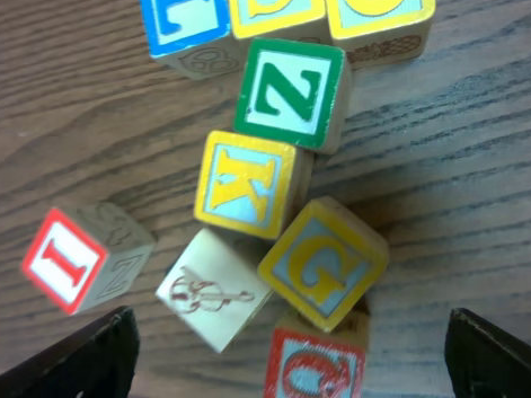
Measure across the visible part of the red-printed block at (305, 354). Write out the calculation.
Real size: about 3.0 cm
Opposite edges: (270, 354), (365, 354)
Apparent size = 365 - 270 = 95 px
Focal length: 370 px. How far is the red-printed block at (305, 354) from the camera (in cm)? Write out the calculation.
Depth = focal length * real size / apparent size = 370 * 3.0 / 95 = 11.7 cm
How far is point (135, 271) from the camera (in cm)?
15.8
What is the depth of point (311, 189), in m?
0.143
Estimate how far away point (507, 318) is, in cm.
12.7
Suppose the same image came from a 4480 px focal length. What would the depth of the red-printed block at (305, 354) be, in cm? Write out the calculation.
Depth = focal length * real size / apparent size = 4480 * 3.0 / 95 = 141.5 cm
